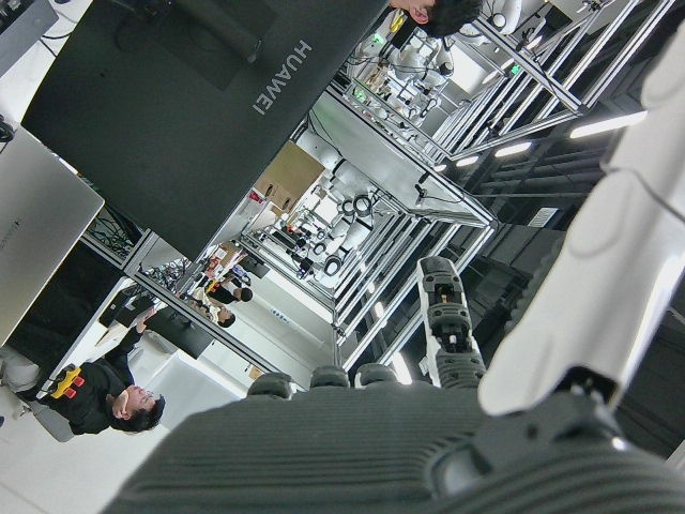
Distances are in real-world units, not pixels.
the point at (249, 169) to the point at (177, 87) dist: 5.6 inches
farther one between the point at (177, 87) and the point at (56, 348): The point at (56, 348)
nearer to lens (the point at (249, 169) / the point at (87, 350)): The point at (249, 169)
